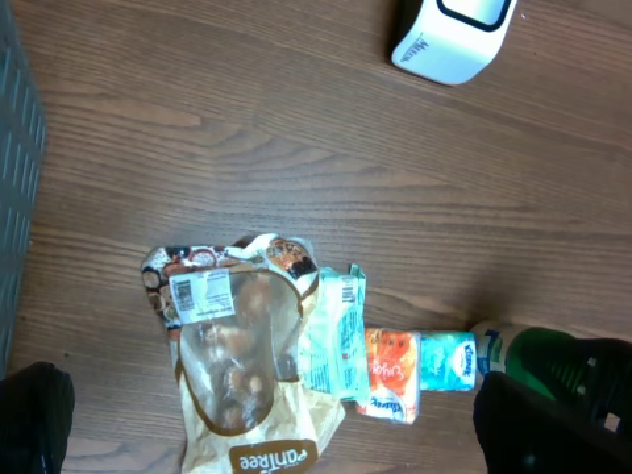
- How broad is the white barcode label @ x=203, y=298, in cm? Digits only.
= 4.8
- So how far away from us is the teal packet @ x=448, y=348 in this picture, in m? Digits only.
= 0.400
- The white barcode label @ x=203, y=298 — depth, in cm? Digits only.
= 33.7
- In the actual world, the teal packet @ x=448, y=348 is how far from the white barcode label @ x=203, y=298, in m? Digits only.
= 0.235
